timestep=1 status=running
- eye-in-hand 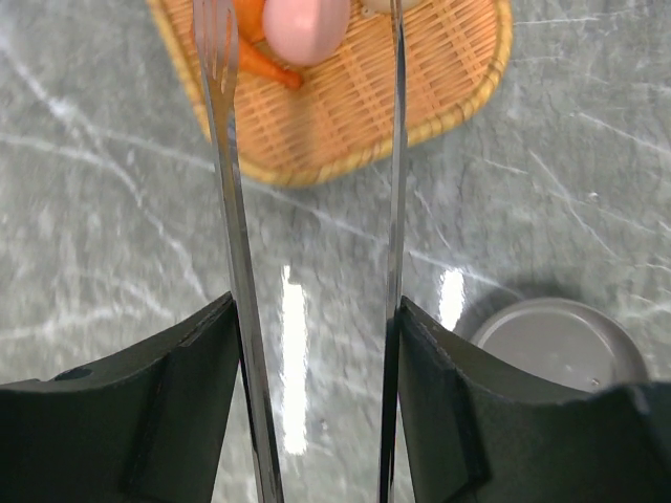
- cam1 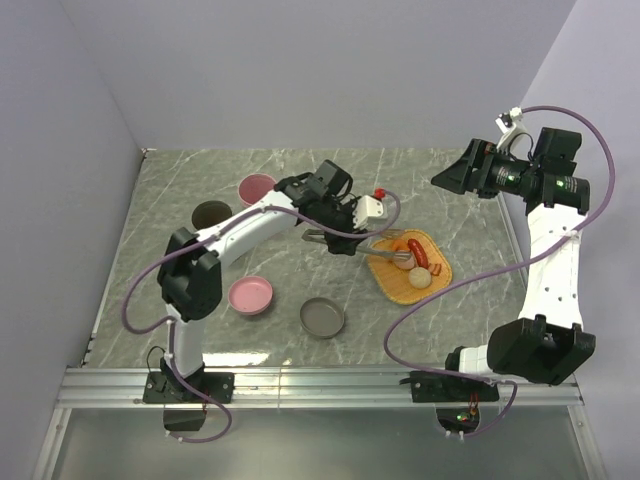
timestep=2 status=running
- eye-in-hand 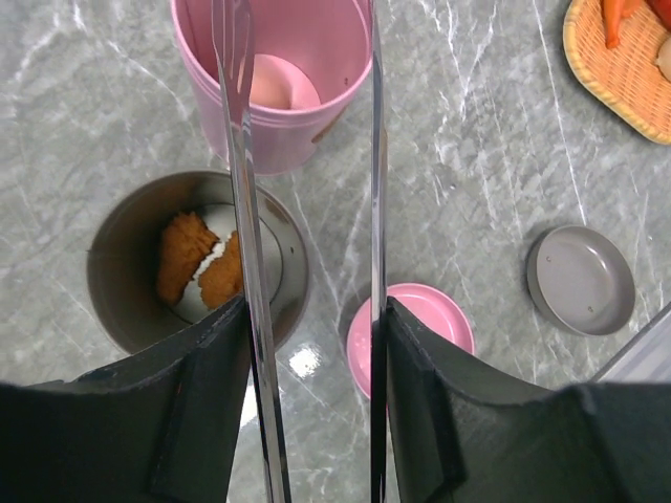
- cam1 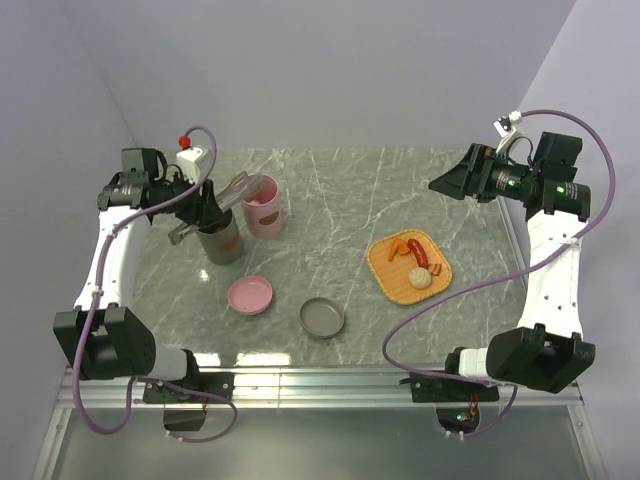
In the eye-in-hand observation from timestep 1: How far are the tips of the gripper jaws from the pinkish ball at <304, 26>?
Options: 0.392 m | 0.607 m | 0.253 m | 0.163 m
0.163 m
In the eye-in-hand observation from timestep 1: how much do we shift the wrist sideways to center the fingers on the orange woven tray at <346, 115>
0.012 m right.
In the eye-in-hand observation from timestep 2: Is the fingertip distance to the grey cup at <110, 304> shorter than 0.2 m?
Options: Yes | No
Yes
